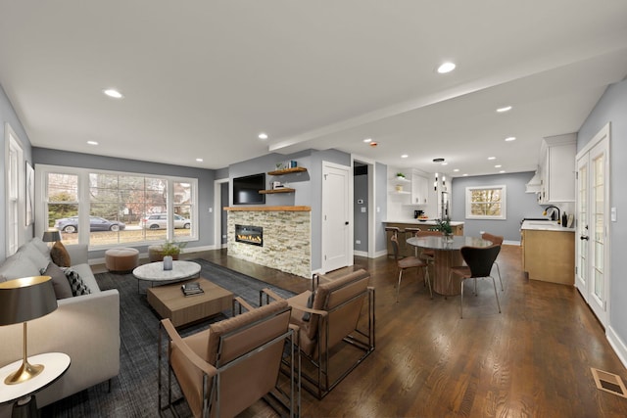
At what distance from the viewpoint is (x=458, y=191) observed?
9.84m

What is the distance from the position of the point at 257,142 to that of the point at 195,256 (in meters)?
3.74

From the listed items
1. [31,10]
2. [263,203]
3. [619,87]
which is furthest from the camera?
[263,203]

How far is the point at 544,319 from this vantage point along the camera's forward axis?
9.45 feet

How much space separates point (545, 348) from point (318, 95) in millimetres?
3233

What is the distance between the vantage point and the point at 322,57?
6.79 feet

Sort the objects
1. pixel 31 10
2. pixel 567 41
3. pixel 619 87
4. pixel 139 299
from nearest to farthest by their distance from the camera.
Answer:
pixel 31 10
pixel 567 41
pixel 619 87
pixel 139 299

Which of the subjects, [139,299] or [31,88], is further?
[139,299]

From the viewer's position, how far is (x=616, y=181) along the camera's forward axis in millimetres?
2318

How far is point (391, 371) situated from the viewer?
2.00m

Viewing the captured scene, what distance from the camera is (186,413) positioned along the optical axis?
163 centimetres

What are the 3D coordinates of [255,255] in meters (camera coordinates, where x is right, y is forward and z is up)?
(-1.34, 5.88, -1.08)

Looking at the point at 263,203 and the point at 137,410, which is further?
the point at 263,203

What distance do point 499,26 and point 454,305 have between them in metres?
2.98

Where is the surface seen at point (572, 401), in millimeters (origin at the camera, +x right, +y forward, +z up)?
(1714, 1691, -1277)

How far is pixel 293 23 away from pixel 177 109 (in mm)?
2092

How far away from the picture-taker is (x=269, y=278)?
15.1 ft

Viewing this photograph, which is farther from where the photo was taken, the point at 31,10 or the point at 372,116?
the point at 372,116

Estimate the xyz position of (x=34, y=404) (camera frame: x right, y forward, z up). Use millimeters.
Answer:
(-1494, 1370, -1050)

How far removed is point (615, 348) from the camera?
2254 millimetres

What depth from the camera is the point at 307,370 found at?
6.67 feet

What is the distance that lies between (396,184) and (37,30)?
7.18 metres

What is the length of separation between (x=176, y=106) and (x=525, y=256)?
232 inches
